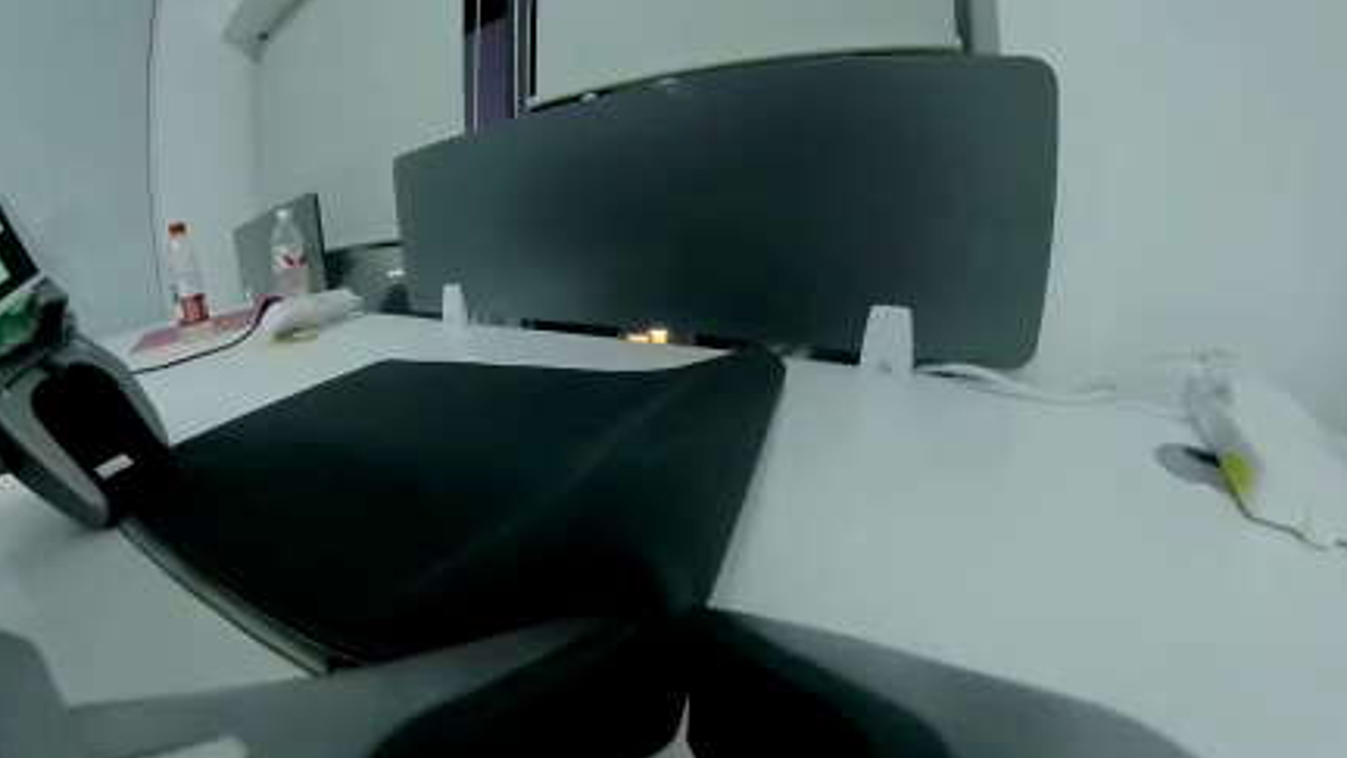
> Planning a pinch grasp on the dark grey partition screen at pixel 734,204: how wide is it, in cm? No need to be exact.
approximately 24 cm
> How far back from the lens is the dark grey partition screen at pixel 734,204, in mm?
approximately 379 mm
